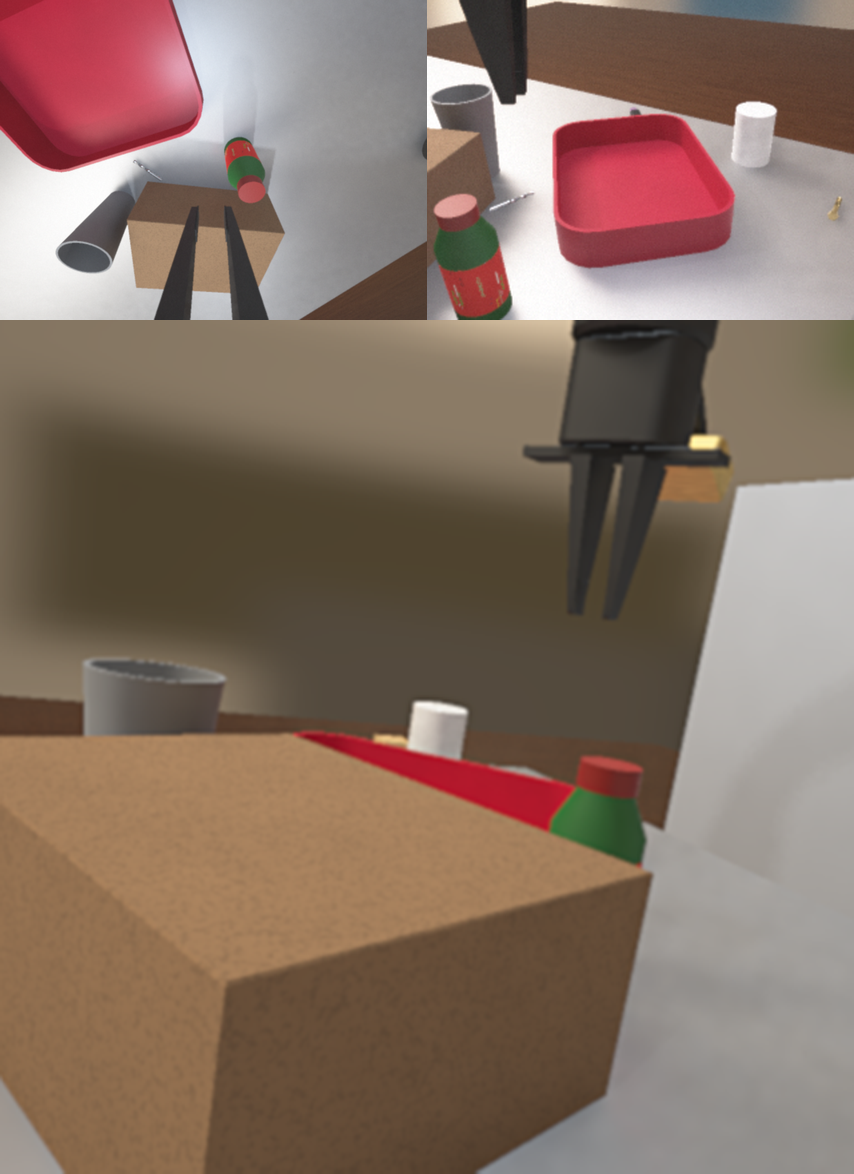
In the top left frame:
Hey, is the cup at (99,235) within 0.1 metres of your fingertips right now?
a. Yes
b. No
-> b.
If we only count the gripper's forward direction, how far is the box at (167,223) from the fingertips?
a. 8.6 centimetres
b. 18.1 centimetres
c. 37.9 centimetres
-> a.
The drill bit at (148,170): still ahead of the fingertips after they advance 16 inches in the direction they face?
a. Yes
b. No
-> b.
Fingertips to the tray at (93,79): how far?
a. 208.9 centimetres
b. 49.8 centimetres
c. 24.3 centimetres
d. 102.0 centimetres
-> c.
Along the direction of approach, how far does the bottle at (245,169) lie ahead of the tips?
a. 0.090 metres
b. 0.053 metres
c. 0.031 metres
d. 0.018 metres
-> a.
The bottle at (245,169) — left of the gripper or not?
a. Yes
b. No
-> b.
